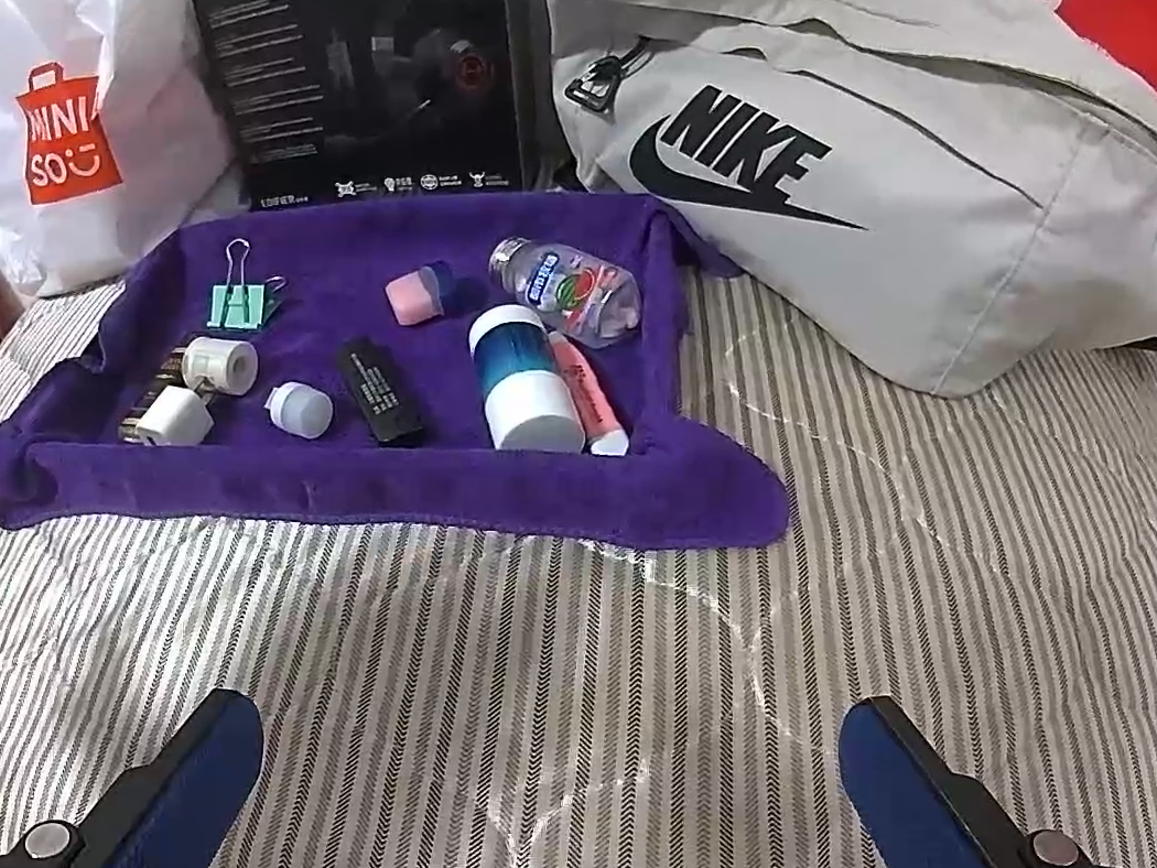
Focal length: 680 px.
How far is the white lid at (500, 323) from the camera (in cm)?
30.1
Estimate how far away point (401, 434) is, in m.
0.29
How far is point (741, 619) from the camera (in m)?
0.24
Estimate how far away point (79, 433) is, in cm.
30.7
